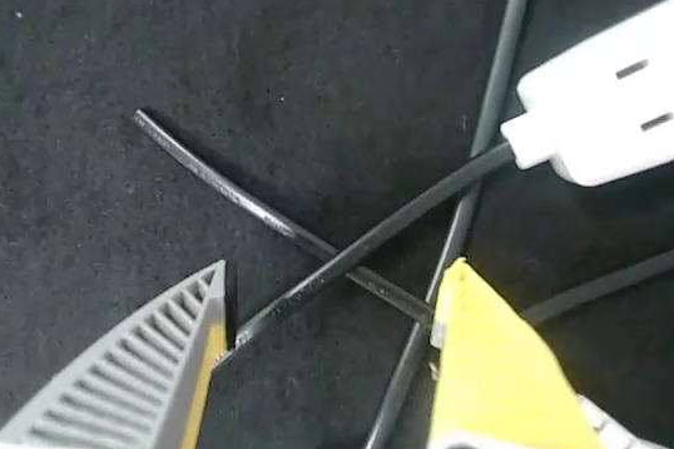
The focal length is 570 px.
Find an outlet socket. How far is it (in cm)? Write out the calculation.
Pixel: (611, 105)
Endpoints: (577, 44), (640, 170)
Span in the image = sqrt((640 - 577)**2 + (170 - 44)**2) = 141 px
Real span ~ 2.9 cm
Depth = focal length * real span / span in the image = 570 * 2.9 / 141 = 11.7 cm
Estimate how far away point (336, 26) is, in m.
0.144
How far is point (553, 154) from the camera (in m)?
0.126
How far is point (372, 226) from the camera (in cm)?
14.5
